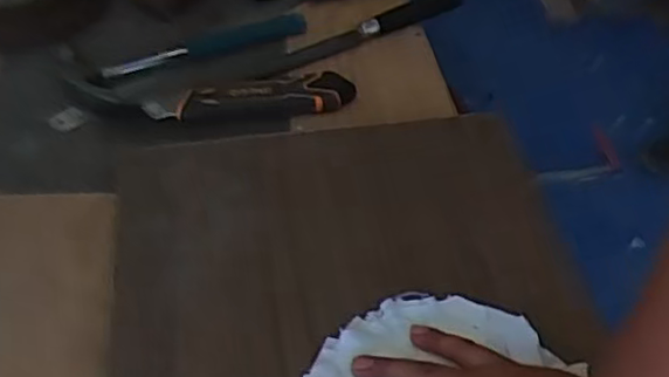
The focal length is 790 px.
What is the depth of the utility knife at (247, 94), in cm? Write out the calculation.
Edges: (142, 111), (356, 89)
Real span across the view ≈ 20.3 cm
Span in the image = sqrt((356 - 142)^2 + (111 - 89)^2) = 215 px
Distance from the camera = focal length * real span / span in the image = 790 * 20.3 / 215 = 74.6 cm
